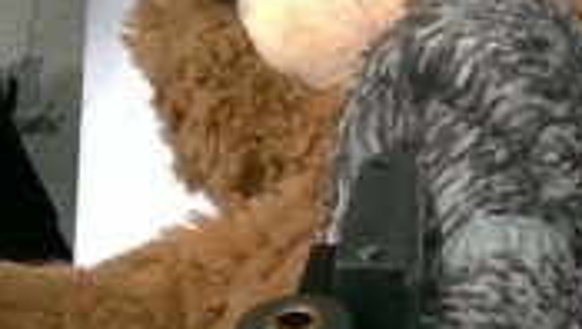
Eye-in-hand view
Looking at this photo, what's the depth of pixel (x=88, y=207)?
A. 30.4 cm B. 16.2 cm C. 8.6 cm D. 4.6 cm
A.
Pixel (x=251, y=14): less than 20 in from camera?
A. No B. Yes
B.
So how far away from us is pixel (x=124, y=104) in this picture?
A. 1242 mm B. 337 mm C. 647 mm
B.
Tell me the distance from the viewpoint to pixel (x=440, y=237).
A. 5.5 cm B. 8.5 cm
B.
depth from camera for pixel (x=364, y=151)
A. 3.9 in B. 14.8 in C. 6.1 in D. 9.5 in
A.
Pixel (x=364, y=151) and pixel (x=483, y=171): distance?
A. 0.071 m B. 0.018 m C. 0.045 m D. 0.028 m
B.
